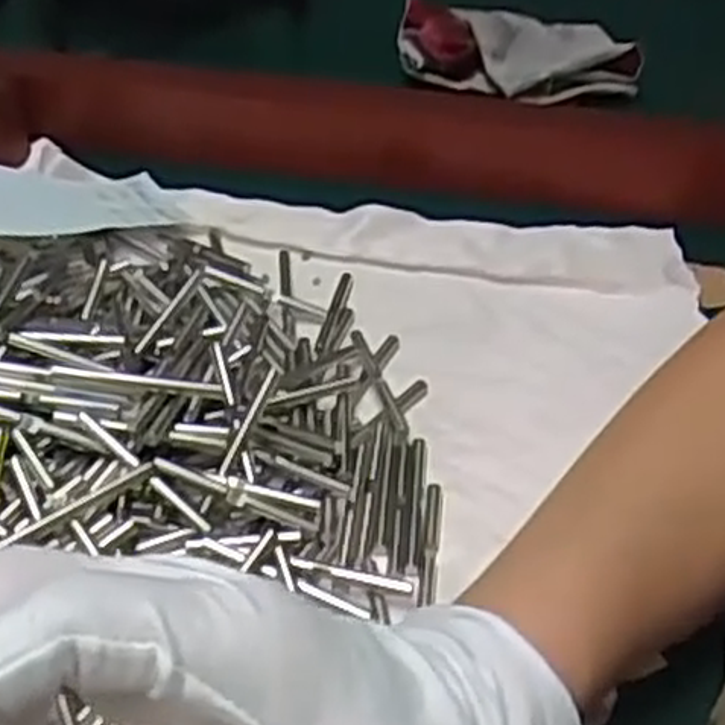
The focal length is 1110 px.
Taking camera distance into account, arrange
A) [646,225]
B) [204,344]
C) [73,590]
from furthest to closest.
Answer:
[646,225]
[204,344]
[73,590]

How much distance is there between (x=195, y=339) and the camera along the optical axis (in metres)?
0.38

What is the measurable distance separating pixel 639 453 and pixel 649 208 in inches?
6.97

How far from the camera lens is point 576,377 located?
396mm

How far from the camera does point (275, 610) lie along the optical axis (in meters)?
0.21

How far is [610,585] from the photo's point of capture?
0.28m

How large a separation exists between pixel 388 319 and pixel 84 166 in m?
0.16

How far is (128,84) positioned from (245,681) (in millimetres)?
337

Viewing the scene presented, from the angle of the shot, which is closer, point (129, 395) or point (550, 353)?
point (129, 395)

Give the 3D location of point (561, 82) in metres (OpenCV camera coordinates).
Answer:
(0.097, -0.135, 0.530)

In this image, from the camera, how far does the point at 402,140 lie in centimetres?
47.3

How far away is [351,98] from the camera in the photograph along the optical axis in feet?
1.53

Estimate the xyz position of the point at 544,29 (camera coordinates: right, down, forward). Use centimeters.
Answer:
(9.6, -17.6, 57.5)

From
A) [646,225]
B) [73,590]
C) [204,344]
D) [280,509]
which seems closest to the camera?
[73,590]

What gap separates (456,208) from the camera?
0.47 meters

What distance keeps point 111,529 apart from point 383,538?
0.08 meters

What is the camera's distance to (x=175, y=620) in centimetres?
20.2

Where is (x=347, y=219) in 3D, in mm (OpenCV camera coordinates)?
(-6, -60, 464)

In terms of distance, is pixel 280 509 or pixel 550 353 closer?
pixel 280 509

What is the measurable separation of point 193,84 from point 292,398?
0.569ft

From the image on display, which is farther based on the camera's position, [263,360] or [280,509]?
[263,360]

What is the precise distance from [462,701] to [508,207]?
271 mm

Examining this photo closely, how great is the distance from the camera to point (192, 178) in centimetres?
48.7
